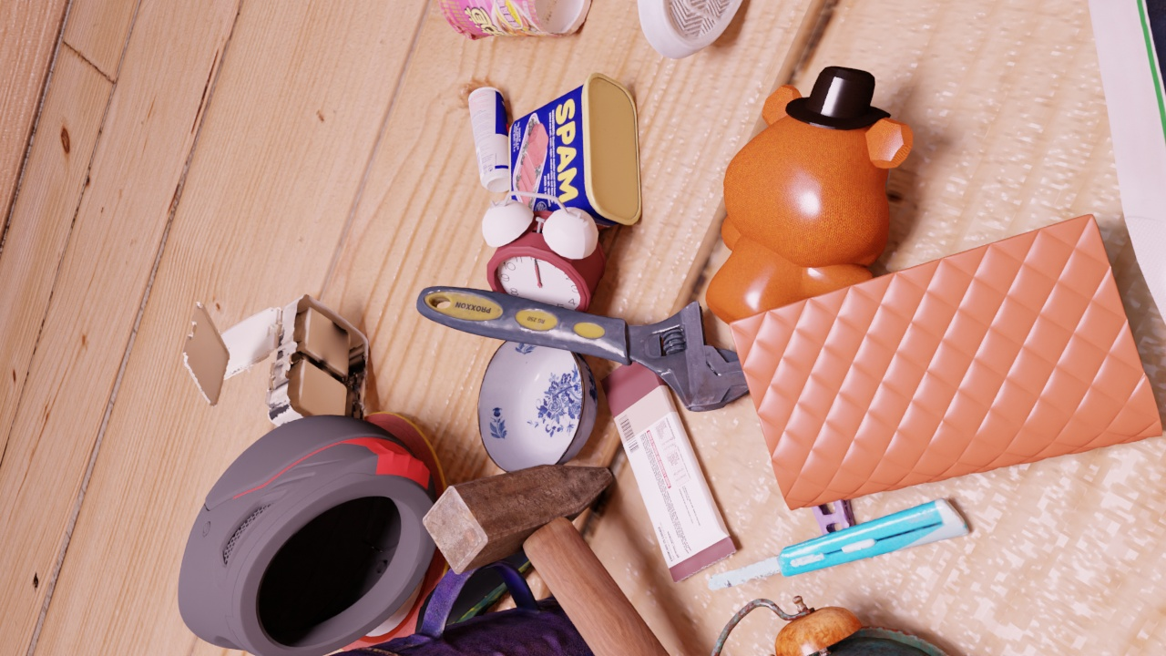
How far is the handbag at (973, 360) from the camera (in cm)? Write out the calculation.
Edges: (763, 433), (1129, 324)
Physical span across the line of sight ≈ 19.5 cm
Span in the image = √((1129 − 763)² + (433 − 324)²) = 382 px
Focal length ≈ 840 px
Distance = focal length × physical span ÷ span in the image = 840 × 19.5 ÷ 382 = 42.9 cm
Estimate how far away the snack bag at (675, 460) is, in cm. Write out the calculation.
Edges: (625, 366), (706, 568)
Physical span across the line of sight ≈ 15.1 cm
Span in the image = √((706 − 625)² + (568 − 366)²) = 218 px
Distance = focal length × physical span ÷ span in the image = 840 × 15.1 ÷ 218 = 58.2 cm
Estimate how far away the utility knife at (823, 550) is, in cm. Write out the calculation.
Edges: (709, 579), (964, 518)
Physical span across the line of sight ≈ 14.9 cm
Span in the image = √((964 − 709)² + (579 − 518)²) = 262 px
Distance = focal length × physical span ÷ span in the image = 840 × 14.9 ÷ 262 = 47.8 cm
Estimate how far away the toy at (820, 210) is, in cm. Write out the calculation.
Edges: (827, 66), (760, 313)
Physical span across the line of sight ≈ 15.0 cm
Span in the image = √((827 − 760)² + (313 − 66)²) = 256 px
Distance = focal length × physical span ÷ span in the image = 840 × 15.0 ÷ 256 = 49.2 cm
